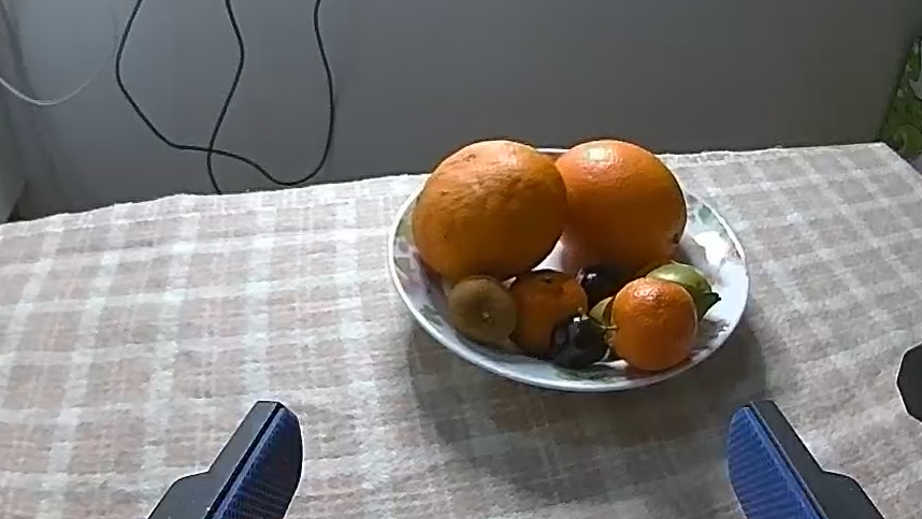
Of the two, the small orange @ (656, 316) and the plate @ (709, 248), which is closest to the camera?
The small orange.
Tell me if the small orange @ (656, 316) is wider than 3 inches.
Nope.
